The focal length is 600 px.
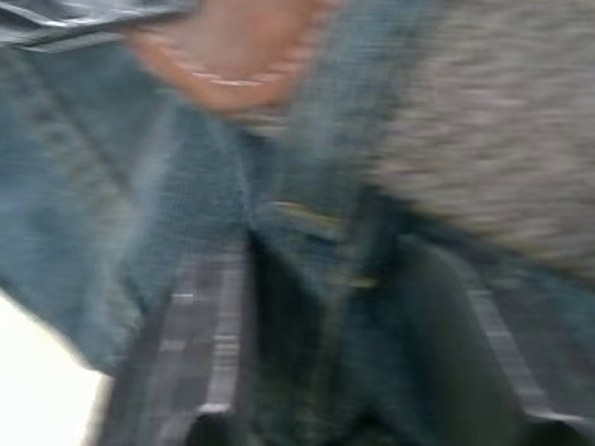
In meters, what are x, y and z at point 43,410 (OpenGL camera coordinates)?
(-0.059, -0.043, -0.142)

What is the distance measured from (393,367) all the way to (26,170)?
90 millimetres

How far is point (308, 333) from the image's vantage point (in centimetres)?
9.5

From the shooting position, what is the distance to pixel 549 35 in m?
0.070

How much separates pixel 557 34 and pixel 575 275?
0.028 meters

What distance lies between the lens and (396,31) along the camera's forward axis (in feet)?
0.257

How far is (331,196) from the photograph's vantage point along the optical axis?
0.081 meters

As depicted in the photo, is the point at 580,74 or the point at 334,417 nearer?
the point at 580,74

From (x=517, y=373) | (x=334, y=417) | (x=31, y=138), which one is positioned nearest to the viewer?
(x=517, y=373)

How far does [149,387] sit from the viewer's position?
2.52 inches

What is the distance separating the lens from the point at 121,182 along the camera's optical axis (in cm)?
11.9

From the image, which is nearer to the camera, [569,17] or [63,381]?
[569,17]

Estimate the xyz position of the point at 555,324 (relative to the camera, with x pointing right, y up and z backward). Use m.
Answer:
(0.031, -0.012, -0.074)

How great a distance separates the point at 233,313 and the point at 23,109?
0.278 feet

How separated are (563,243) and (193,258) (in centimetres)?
5.9

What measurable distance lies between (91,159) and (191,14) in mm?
55

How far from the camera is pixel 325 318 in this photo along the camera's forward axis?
92 millimetres

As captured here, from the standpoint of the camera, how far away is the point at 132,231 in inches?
4.48

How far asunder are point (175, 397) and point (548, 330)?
4.4cm

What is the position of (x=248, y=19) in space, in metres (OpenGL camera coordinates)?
(-0.007, 0.029, -0.083)

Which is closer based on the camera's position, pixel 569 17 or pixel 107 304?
pixel 569 17

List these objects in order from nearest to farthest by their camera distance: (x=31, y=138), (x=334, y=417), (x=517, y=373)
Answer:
(x=517, y=373) → (x=334, y=417) → (x=31, y=138)

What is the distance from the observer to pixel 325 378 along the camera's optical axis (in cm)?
9.7
